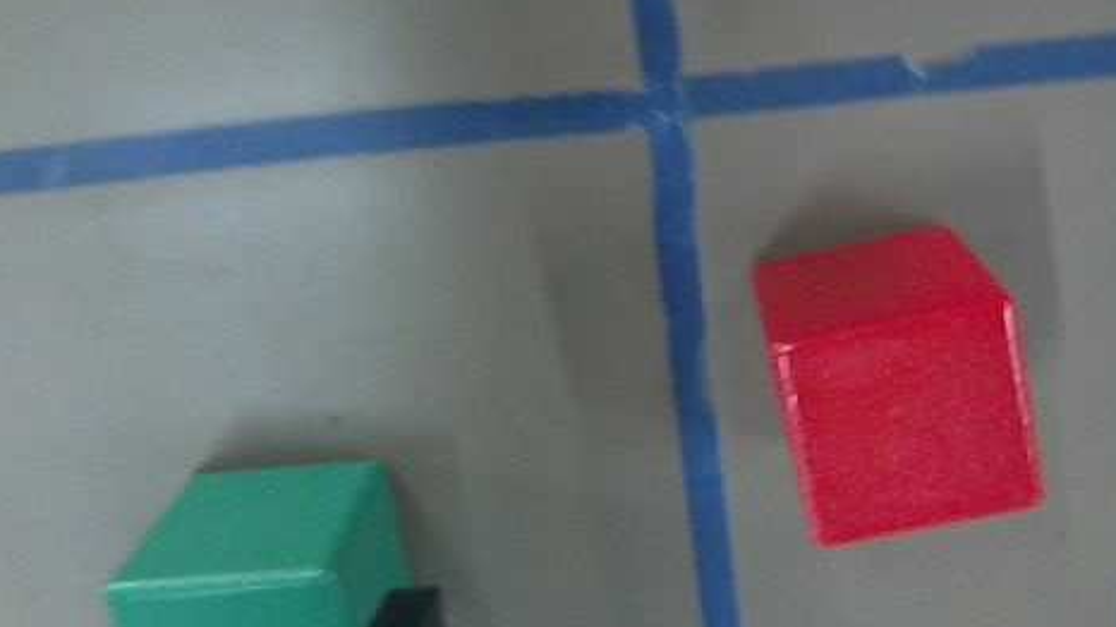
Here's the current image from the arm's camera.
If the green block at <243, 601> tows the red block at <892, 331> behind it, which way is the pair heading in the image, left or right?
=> Left.
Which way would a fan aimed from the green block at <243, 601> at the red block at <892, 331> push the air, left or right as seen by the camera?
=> Right.
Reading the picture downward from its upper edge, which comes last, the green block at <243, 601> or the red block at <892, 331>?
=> The green block.
